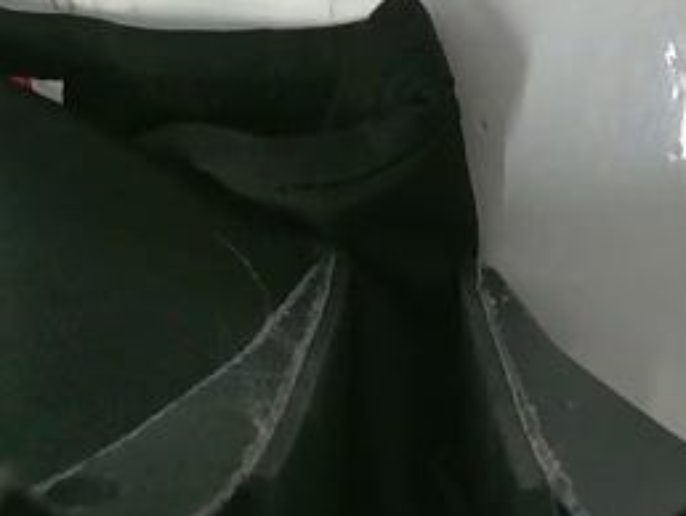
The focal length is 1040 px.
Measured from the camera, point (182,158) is 16.8 centimeters away.
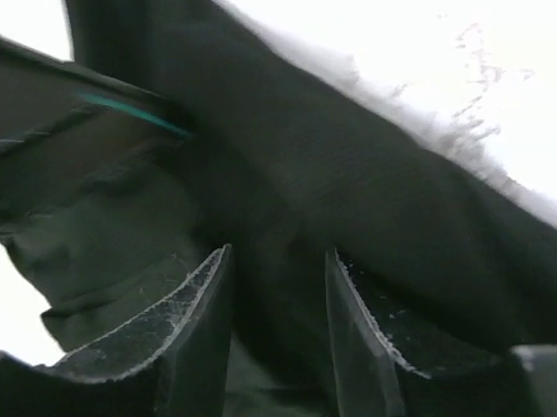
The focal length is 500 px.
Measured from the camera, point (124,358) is 7.4 centimeters away.
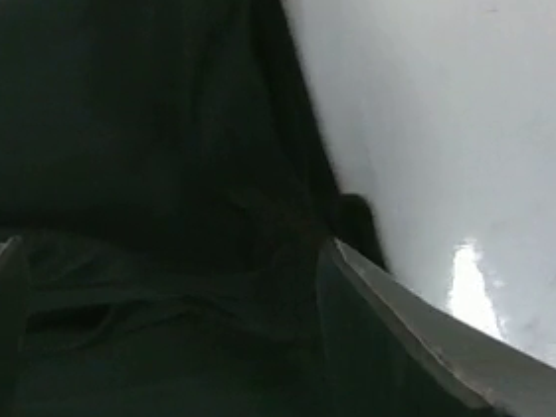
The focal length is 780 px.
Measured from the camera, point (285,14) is 21.0 centimeters away.
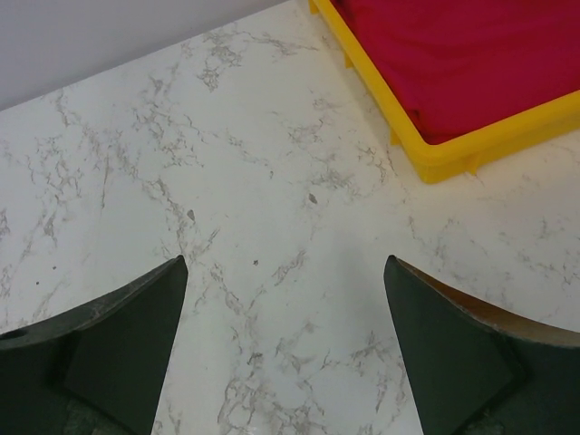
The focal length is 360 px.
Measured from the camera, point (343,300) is 28.5 centimeters away.
